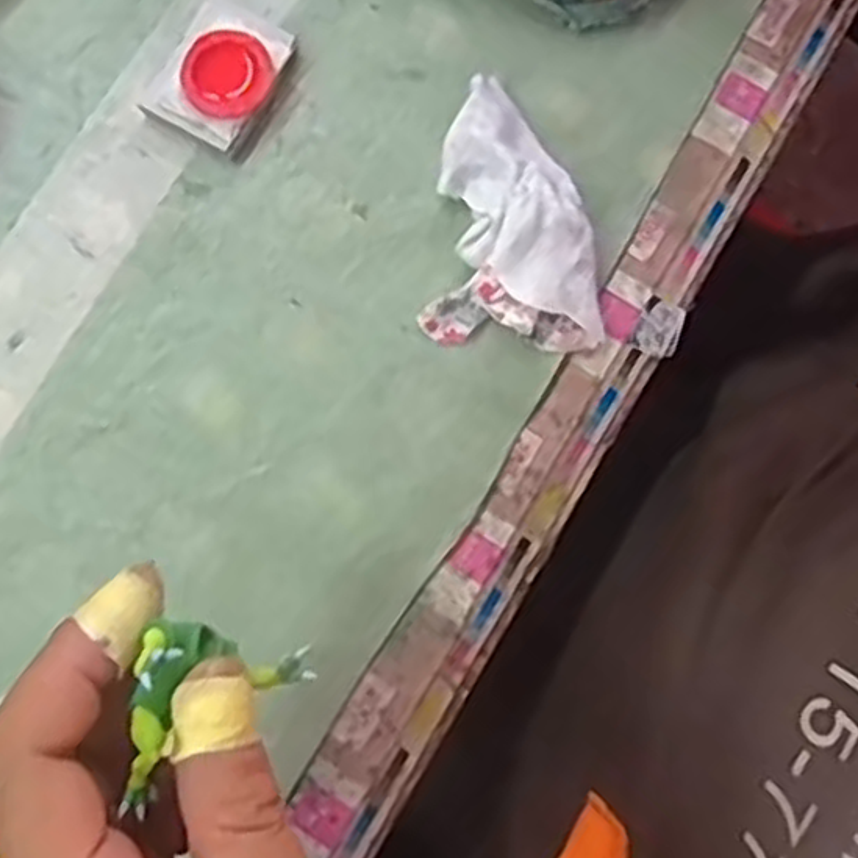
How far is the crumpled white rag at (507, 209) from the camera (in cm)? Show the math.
Opposite edges: (479, 73), (479, 327)
Physical span: about 8.7 cm
Span in the image = 327 - 73 = 254 px
Focal length: about 1000 px
Distance from the camera = focal length * physical span / span in the image = 1000 * 8.7 / 254 = 34.3 cm
